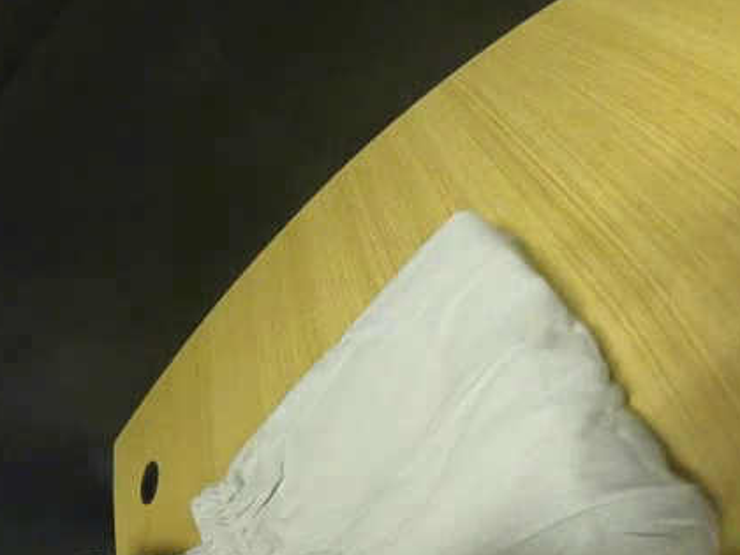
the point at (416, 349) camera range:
0.286 m
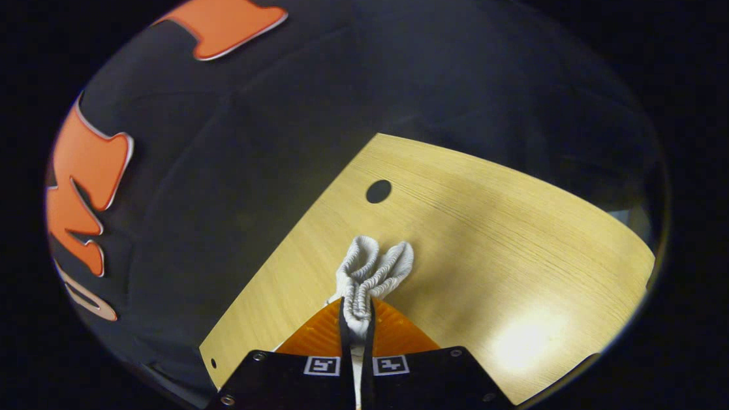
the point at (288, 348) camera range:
0.072 m
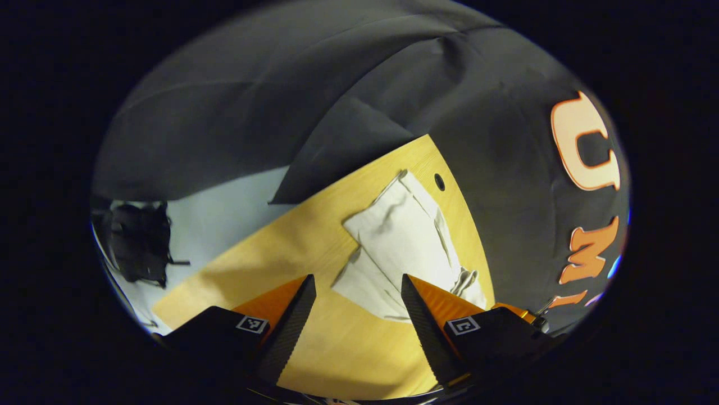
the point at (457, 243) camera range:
0.416 m
